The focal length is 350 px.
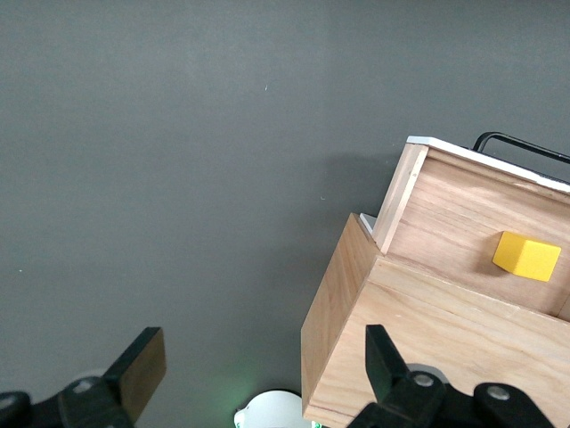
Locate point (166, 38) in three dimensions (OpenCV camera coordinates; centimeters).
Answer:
(-19.0, -28.2, 54.0)

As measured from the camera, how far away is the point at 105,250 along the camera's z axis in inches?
25.47

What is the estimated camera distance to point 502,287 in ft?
1.65

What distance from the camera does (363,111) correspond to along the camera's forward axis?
56.1 cm

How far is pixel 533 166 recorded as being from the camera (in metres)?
0.58

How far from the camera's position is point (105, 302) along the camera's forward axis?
0.68 meters

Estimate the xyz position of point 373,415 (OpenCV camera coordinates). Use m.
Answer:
(0.021, 0.048, 0.083)

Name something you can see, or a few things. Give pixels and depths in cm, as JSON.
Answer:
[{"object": "block", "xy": [528, 257], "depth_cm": 44.6}]

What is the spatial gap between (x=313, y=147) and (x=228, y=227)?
207 millimetres

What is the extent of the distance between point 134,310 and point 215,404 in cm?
27.0

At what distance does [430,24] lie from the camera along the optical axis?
0.52m

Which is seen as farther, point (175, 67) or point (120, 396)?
point (175, 67)

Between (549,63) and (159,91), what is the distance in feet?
2.03

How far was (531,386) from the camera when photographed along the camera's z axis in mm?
438

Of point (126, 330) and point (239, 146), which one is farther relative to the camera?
point (126, 330)

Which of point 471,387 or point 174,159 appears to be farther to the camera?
point 174,159

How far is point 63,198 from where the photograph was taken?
2.036 feet

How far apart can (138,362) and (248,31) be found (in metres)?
0.53
